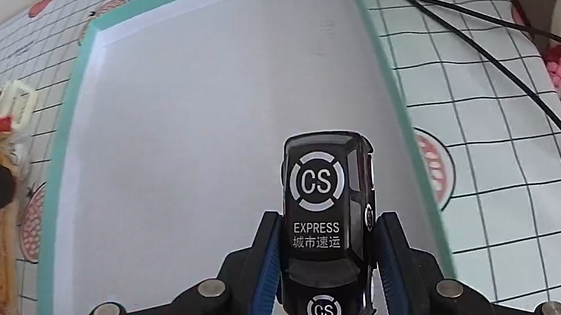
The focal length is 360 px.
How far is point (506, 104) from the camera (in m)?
0.194
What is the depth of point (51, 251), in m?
0.165
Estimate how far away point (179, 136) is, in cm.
21.3
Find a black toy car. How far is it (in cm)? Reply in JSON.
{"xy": [327, 249], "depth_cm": 10.7}
